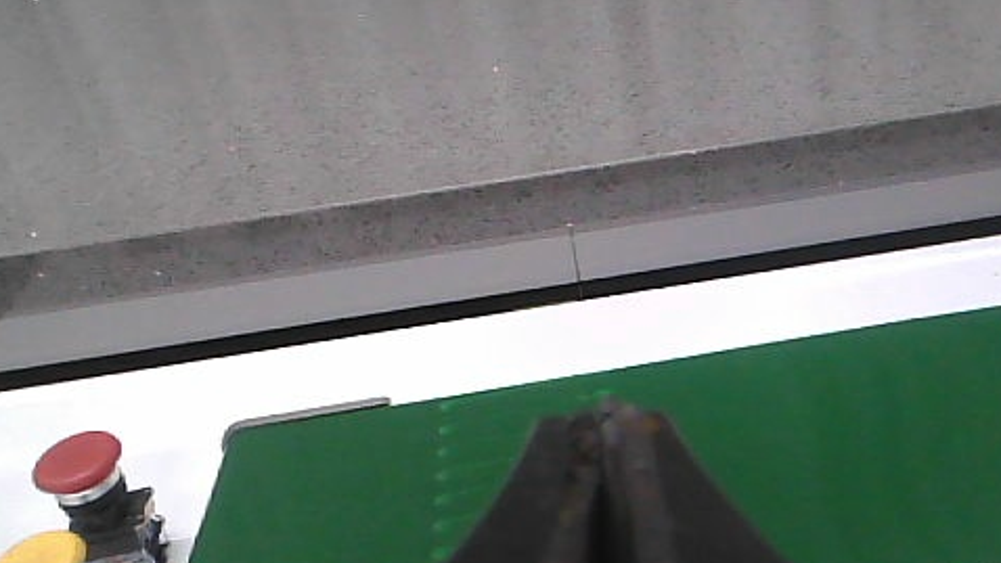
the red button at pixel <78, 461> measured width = 0.035m
